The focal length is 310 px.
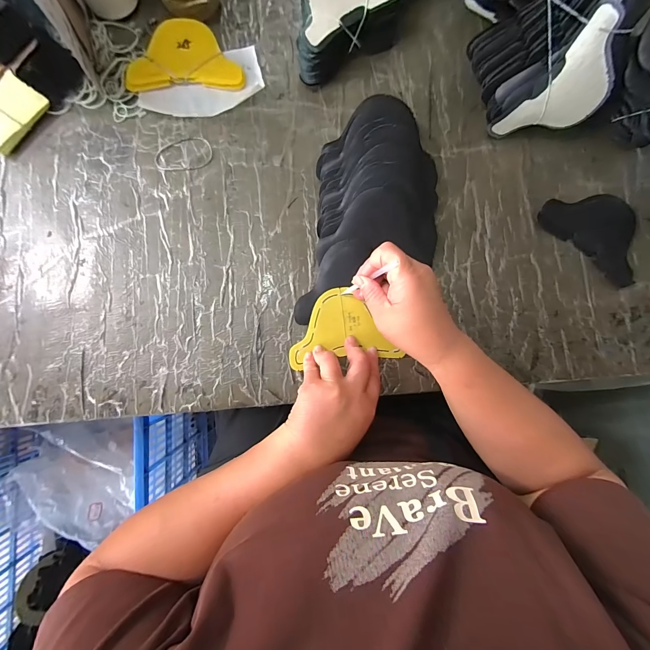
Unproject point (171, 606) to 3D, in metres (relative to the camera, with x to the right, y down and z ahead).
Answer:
(-0.114, 0.209, 0.231)

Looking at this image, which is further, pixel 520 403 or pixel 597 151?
pixel 597 151

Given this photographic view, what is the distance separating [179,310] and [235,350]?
0.275ft

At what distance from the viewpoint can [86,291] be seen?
1.231ft

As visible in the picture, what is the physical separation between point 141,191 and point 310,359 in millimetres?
299

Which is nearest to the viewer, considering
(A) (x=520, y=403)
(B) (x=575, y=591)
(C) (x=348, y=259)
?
(B) (x=575, y=591)

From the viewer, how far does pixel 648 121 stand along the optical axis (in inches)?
14.21

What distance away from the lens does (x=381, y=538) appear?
22.2 cm

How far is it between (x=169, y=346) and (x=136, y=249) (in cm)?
12.7

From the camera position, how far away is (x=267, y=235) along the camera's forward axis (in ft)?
1.271

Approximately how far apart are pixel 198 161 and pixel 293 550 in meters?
0.427

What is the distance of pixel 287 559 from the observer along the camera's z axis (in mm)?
210

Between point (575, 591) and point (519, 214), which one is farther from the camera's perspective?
point (519, 214)

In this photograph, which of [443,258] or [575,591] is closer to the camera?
[575,591]

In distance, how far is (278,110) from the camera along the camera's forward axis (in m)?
0.403

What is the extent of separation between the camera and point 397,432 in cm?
37.9

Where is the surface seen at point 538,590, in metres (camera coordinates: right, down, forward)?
(0.128, 0.159, 0.186)

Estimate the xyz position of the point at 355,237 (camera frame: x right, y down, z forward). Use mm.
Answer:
(36, -104, 366)

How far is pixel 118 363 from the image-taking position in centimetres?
36.6

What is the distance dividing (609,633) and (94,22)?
744 mm

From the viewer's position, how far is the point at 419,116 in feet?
1.337

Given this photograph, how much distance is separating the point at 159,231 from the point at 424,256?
1.070ft

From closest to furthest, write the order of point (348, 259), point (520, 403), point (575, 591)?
point (575, 591) < point (520, 403) < point (348, 259)
